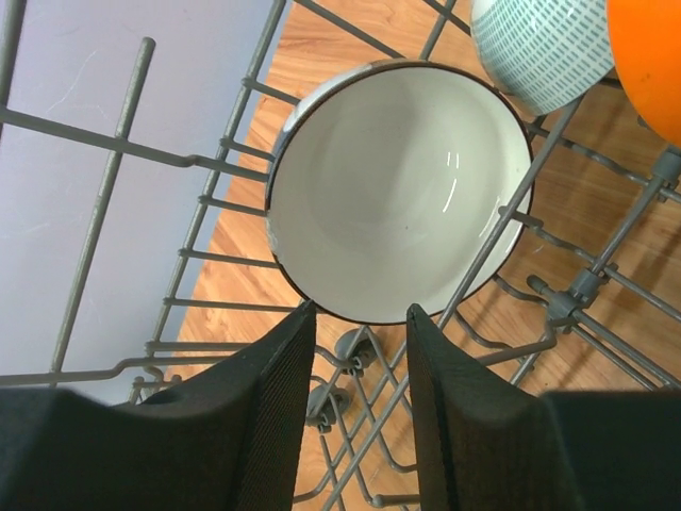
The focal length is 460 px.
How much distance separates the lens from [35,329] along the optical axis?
24.47 inches

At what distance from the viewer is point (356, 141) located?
18.6 cm

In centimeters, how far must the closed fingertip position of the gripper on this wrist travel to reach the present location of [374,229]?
6.7

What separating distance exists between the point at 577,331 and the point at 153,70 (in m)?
0.544

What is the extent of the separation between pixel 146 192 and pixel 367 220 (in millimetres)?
488

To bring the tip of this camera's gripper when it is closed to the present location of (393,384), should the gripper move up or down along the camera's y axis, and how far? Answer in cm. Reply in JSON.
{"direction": "down", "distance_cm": 7.1}

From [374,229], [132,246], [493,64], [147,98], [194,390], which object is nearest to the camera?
[194,390]

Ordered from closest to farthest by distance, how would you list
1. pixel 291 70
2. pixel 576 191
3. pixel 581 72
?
pixel 581 72 < pixel 576 191 < pixel 291 70

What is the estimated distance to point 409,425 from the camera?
30.6 cm

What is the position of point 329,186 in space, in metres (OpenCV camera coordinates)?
(-0.004, -0.029, 0.192)

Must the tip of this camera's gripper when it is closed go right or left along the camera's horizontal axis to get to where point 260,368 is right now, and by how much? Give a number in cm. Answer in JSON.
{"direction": "left", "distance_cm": 2.3}

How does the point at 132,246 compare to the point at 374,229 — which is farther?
the point at 132,246

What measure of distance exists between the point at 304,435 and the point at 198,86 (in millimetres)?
441

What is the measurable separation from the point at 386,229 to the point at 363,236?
1.2 cm

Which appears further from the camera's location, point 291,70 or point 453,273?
point 291,70

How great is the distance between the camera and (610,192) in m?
0.226

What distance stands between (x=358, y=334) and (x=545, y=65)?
0.677 ft

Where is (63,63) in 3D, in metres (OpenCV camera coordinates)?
(-0.298, -0.208, 0.517)

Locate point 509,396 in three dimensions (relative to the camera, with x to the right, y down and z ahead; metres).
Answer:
(0.029, 0.024, 0.076)

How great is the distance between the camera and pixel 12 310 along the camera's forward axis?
23.52 inches

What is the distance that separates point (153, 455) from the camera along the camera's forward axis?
0.051 meters

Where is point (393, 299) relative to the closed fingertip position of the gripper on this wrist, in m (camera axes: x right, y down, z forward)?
(0.018, 0.002, 0.060)

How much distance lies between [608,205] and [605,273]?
5.3 centimetres

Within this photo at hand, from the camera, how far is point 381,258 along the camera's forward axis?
0.690ft

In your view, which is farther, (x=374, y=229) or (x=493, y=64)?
(x=374, y=229)

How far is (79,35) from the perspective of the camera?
1.683 ft

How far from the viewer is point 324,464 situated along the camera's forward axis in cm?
36.6
